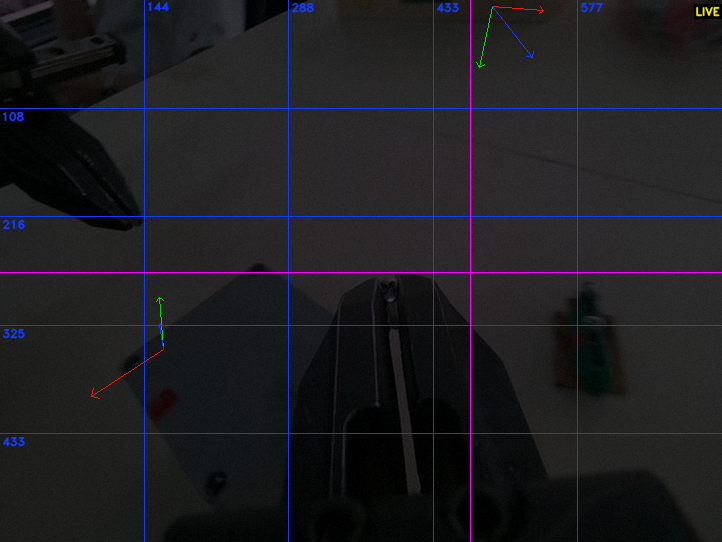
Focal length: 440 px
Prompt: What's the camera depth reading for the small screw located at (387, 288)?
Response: 10.0 cm

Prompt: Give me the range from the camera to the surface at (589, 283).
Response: 20.0 cm

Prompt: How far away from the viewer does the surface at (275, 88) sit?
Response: 47.9 cm

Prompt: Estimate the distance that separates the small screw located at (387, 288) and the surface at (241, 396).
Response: 7.2 cm

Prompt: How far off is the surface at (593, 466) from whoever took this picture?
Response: 16.1 cm

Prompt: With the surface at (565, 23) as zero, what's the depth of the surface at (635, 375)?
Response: -30.0 cm

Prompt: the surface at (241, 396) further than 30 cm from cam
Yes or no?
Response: no

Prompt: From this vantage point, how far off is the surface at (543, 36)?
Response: 46.4 cm

